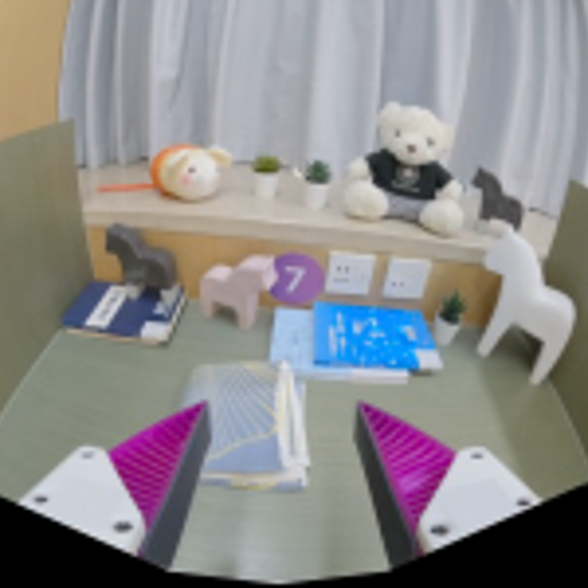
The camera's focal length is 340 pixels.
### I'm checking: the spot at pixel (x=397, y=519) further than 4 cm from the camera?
Yes.

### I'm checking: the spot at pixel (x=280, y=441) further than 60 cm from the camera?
No.

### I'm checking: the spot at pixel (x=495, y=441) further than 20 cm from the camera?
Yes.

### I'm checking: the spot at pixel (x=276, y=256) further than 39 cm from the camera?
Yes.

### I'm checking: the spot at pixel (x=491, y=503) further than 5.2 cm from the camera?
Yes.

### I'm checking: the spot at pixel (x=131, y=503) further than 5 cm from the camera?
Yes.

